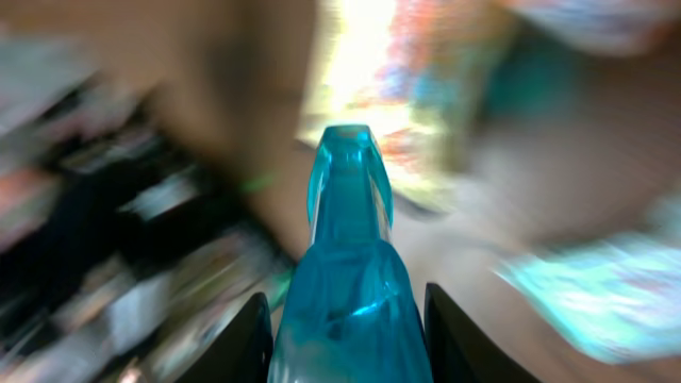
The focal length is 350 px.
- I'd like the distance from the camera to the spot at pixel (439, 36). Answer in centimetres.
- Somewhere near 19.9 cm.
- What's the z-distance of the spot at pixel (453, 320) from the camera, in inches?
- About 2.9 in.
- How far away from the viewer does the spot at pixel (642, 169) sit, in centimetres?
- The spot at pixel (642, 169) sits about 18.5 cm away.
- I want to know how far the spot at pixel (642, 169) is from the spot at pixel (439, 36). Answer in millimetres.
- Roughly 132 mm in a straight line.
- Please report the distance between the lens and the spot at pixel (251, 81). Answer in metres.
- That's 0.347 m.
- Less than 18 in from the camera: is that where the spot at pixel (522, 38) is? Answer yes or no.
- yes
